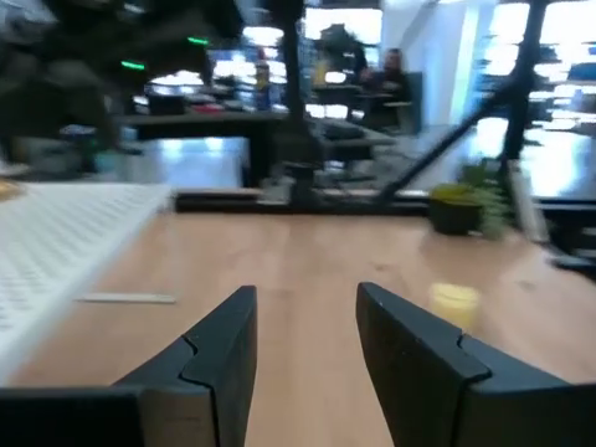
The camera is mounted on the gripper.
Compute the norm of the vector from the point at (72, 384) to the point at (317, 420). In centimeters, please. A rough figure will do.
About 21 cm apart.
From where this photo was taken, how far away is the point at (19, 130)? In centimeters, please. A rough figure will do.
26 cm from the camera.
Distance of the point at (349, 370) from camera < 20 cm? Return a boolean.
False
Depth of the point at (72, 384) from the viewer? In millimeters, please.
325 mm or so.
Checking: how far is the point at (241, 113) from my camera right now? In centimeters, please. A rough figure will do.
Estimated at 108 cm.
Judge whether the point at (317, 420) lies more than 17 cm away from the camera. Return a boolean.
True
